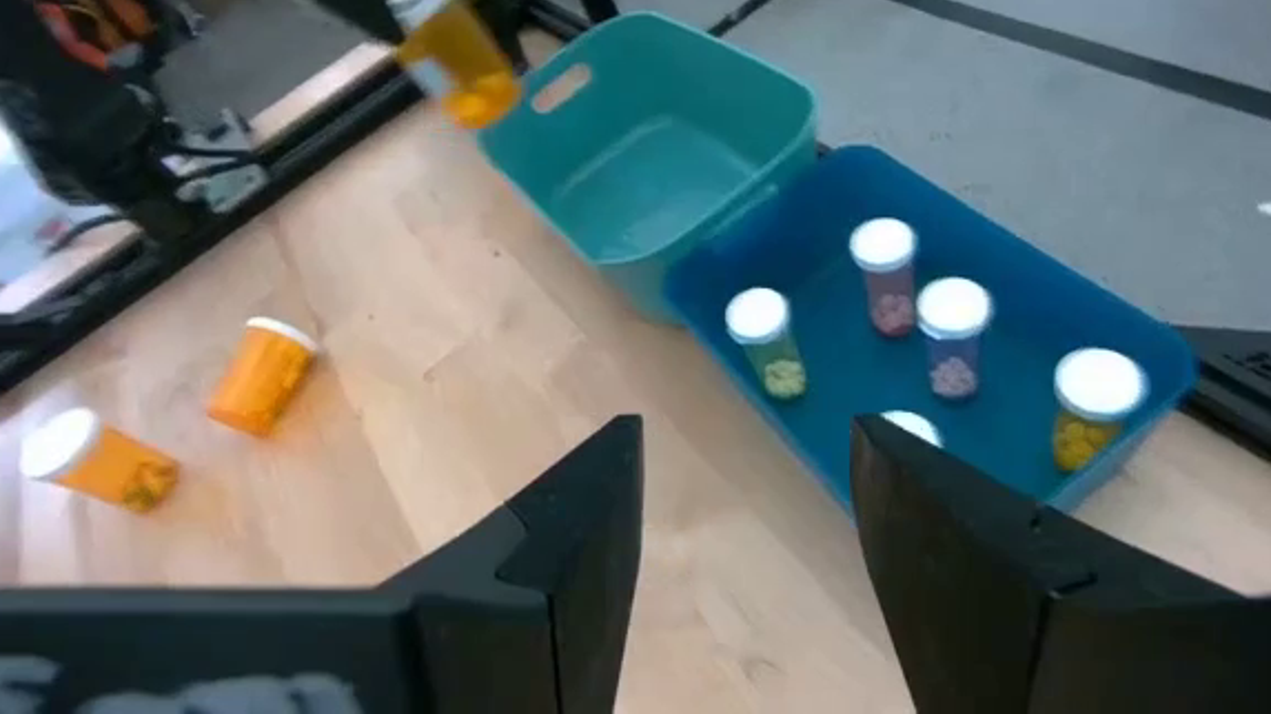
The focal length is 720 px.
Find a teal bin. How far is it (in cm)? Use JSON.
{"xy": [655, 136], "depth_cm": 50.9}
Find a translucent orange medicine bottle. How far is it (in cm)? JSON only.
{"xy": [453, 58], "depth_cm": 34.6}
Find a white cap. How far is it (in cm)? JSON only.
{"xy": [1099, 373], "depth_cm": 24.7}
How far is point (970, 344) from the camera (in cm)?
28.9
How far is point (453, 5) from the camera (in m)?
0.339
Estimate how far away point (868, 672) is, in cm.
27.4
